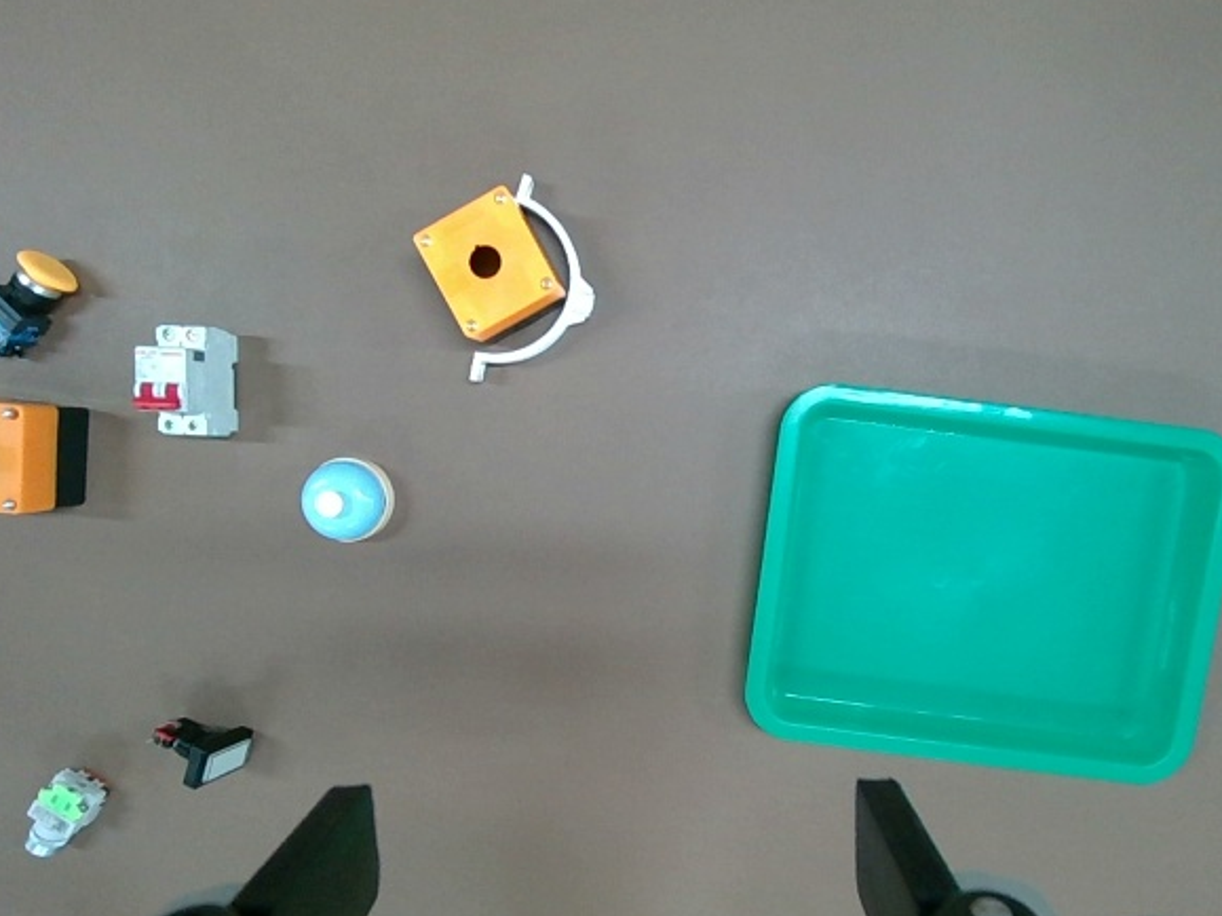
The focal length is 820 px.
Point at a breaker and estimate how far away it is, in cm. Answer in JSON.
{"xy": [184, 374], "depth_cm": 55.7}
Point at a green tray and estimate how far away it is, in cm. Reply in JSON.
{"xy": [990, 581], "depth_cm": 61.2}
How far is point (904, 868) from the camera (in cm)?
11.7
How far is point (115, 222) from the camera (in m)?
0.609
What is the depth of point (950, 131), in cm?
58.2
